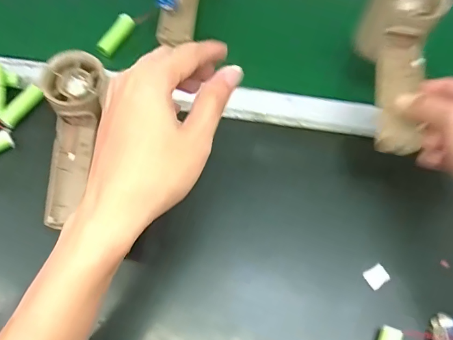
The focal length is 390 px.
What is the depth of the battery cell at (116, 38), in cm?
43.0
